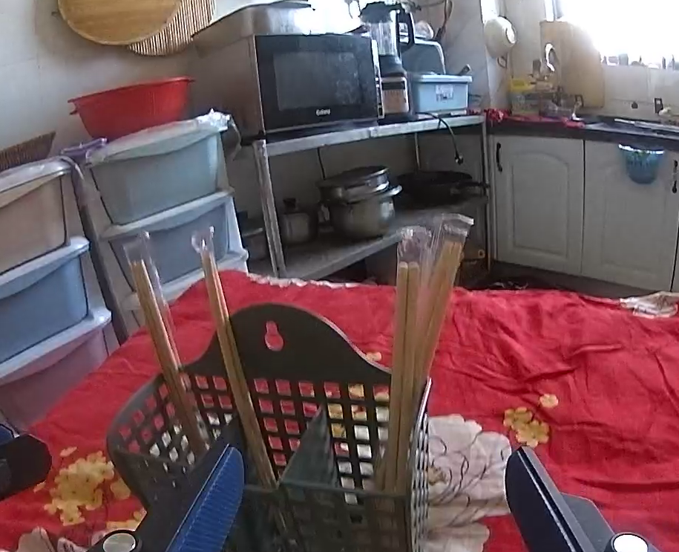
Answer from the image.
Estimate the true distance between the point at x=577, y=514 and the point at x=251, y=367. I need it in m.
0.21m.
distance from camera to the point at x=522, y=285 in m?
1.86m.
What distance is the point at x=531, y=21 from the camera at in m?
1.95m.
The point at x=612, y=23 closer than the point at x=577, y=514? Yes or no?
No.
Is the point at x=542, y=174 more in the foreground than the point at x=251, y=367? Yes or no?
No.
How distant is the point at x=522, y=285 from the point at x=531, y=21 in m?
1.39m.
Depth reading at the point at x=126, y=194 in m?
0.86m.
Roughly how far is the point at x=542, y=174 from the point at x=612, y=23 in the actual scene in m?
1.03m.
